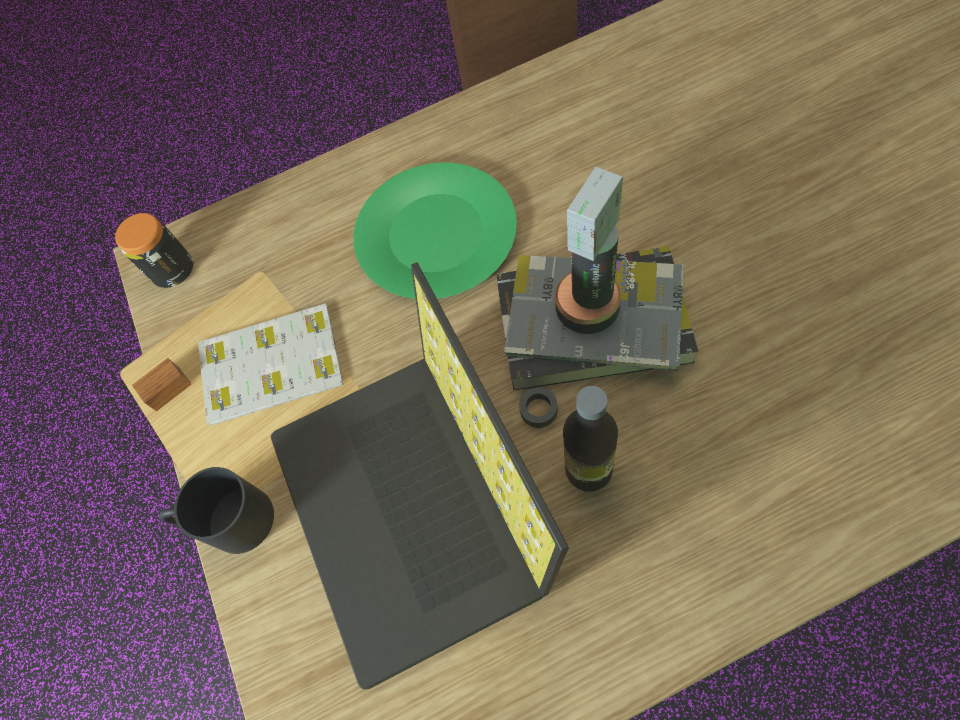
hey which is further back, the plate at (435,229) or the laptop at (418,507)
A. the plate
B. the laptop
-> A
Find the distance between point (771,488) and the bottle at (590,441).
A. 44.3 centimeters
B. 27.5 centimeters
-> B
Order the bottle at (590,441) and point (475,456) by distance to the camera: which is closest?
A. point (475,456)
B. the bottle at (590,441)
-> B
